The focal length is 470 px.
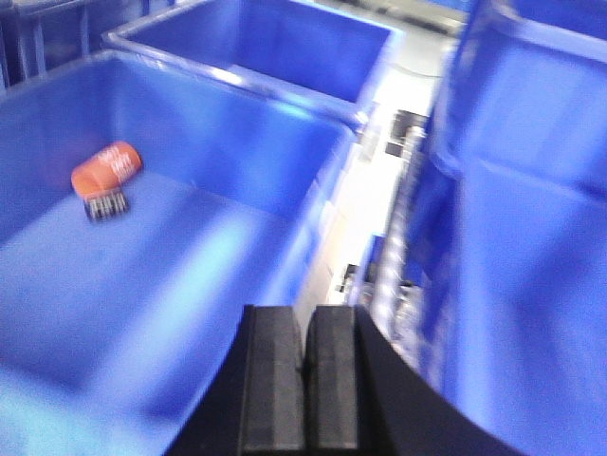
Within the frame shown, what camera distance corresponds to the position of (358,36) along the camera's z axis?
907 mm

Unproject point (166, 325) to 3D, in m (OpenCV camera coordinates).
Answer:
(-0.134, 0.111, 0.462)

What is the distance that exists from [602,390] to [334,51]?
28.43 inches

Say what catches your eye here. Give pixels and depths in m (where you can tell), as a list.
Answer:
- cylindrical capacitor (107,168): 0.578 m
- blue bin (238,80)

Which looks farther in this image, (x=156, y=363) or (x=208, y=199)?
(x=208, y=199)

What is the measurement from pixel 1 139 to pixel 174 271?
8.38 inches

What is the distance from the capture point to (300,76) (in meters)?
0.99

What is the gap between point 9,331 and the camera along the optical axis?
1.328 ft

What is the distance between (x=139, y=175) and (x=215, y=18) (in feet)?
1.46

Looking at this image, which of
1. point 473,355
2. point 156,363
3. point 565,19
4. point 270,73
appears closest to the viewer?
point 473,355

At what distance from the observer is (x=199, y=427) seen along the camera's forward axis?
0.08 metres

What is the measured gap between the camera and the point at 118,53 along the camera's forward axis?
1.883 ft

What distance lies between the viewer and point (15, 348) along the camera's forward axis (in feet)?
1.30

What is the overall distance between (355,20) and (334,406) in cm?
86.3

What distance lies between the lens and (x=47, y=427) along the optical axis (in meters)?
0.24

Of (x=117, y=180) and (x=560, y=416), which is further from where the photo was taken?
(x=117, y=180)

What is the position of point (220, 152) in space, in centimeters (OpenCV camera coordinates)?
(-10.4, -7.5, 59.0)

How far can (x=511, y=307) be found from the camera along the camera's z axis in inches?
21.84
